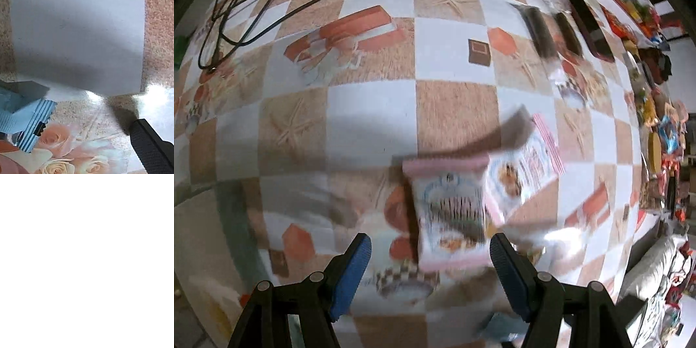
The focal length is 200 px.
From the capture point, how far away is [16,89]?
0.101 m

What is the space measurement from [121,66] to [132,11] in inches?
1.17

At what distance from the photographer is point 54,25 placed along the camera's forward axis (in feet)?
0.300

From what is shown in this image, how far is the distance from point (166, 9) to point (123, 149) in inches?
3.67

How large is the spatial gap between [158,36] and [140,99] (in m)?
0.038

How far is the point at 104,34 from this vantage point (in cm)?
9.8

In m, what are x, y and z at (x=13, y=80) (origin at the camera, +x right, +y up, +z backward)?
(-0.038, 0.003, -0.099)

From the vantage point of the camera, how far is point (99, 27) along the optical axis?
9.6cm

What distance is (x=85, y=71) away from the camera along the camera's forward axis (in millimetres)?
105

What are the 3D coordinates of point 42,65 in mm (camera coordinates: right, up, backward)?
(-22, 11, -98)

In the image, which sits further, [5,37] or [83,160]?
[83,160]

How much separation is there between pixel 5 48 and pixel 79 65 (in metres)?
0.039

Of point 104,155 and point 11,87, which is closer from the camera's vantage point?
point 11,87

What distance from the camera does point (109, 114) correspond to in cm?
11.9

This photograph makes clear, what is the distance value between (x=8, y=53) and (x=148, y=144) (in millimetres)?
84

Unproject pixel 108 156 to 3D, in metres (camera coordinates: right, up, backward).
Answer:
(0.017, -0.049, -0.135)

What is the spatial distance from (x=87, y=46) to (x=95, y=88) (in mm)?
24

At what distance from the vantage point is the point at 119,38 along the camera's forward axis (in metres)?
0.100

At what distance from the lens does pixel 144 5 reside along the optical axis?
3.76 inches

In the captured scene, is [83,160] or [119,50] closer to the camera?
[119,50]

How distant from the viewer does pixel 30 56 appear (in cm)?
9.5
